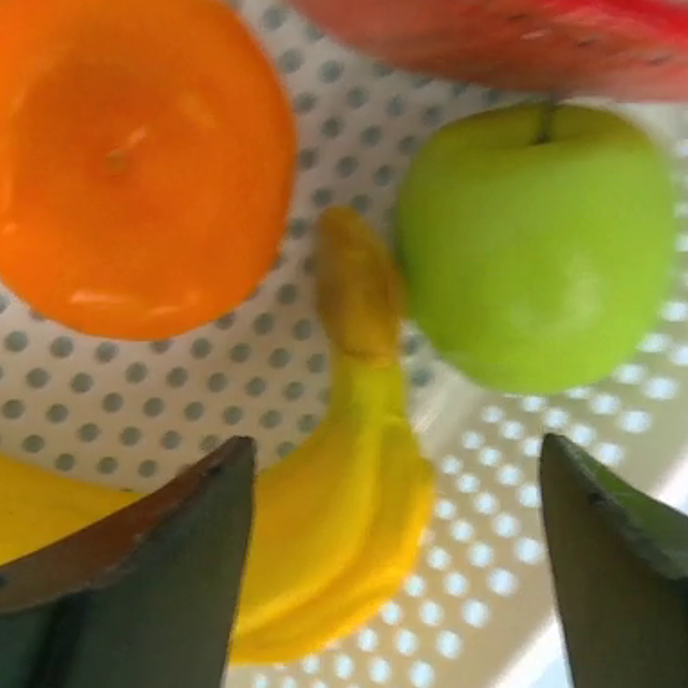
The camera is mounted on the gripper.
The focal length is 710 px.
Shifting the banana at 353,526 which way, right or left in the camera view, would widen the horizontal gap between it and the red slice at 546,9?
left
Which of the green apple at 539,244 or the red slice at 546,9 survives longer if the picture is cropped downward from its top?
the green apple
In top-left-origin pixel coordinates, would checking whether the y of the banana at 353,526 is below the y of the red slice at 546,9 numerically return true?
no
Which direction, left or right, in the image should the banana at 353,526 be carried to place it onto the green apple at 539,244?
right
